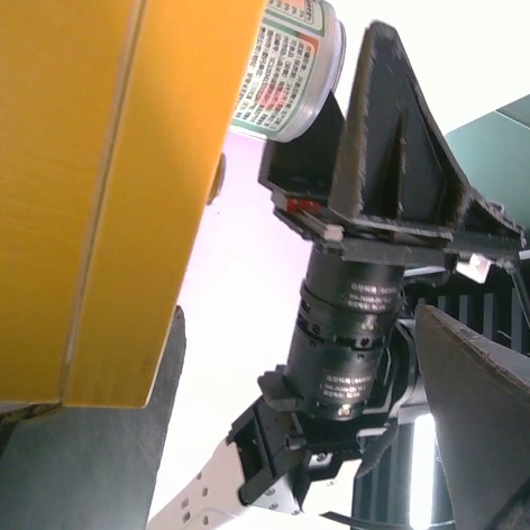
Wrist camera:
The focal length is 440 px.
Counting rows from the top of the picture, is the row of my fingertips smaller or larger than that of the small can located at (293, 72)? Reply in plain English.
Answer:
The row number is larger for the fingertips.
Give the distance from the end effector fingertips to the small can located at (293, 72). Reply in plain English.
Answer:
It's 11.0 cm.
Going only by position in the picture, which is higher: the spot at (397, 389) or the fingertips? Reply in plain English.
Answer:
In the picture, the fingertips appear higher than the spot at (397, 389).
